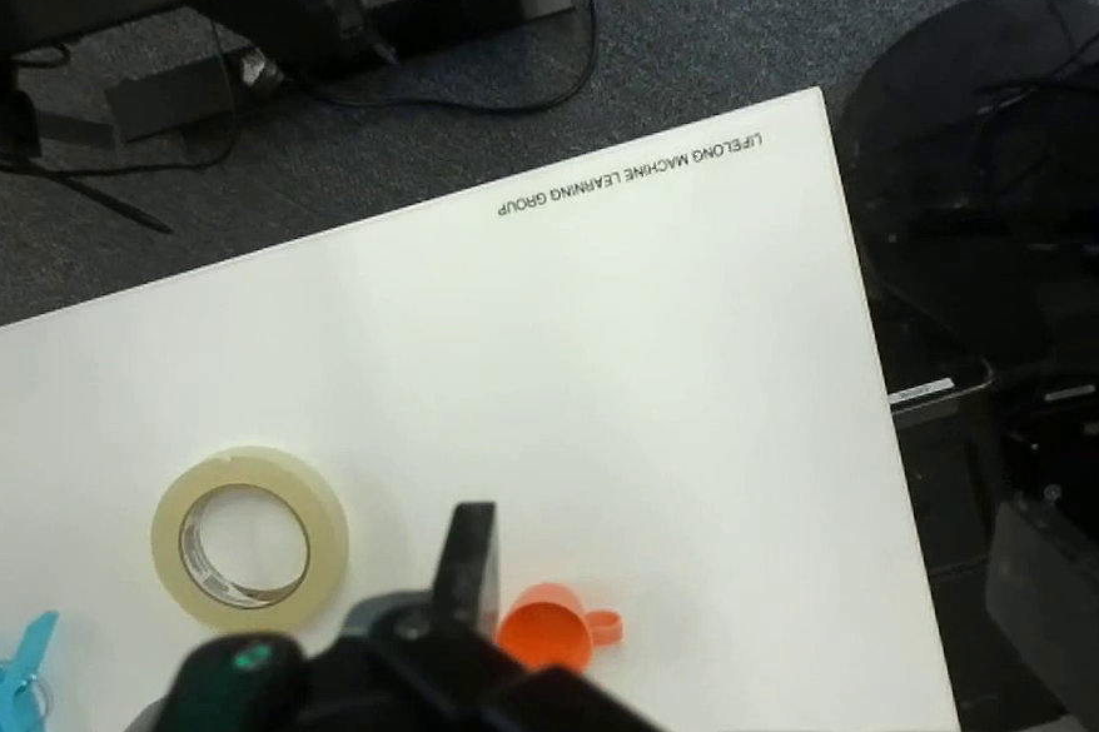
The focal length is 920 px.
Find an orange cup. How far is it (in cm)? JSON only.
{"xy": [551, 630], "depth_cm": 57.7}
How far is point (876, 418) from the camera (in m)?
0.57
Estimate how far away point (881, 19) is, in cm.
123.9
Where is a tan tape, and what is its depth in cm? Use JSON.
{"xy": [244, 608], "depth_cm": 57.9}
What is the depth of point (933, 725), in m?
0.62
